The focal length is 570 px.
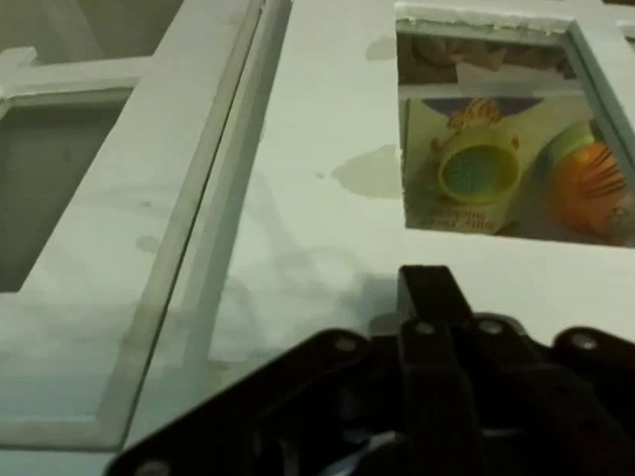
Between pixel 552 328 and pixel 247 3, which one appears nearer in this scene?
pixel 552 328

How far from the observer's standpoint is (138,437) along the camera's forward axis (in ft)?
0.695

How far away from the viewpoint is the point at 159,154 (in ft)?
1.046

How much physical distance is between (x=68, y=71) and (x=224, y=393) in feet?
1.217

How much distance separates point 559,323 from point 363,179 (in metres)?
0.085

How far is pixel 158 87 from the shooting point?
1.210 feet

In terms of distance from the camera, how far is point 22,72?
0.419 m

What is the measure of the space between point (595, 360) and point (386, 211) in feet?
0.328

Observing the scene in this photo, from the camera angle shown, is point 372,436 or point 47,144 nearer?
point 372,436

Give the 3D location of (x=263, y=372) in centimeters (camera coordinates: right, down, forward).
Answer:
(-1.0, 2.6, 11.0)

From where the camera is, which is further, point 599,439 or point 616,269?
point 616,269

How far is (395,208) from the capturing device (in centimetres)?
20.4

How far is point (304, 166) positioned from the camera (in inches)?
8.65

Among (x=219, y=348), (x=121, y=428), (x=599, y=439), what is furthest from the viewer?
(x=121, y=428)

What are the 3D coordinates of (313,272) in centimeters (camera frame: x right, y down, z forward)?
(-0.1, 1.1, 18.5)

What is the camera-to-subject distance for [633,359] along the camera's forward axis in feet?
0.369

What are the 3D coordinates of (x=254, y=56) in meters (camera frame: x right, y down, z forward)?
(-0.044, -0.129, 0.403)

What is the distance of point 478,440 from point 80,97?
15.08 inches

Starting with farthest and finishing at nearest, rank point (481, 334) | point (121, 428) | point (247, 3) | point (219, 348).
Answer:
point (247, 3) > point (121, 428) > point (219, 348) > point (481, 334)

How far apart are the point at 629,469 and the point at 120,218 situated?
0.252 m

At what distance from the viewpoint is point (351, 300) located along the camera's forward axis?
0.177 meters

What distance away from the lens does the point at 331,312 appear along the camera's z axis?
0.174 m

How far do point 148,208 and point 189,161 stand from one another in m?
0.041
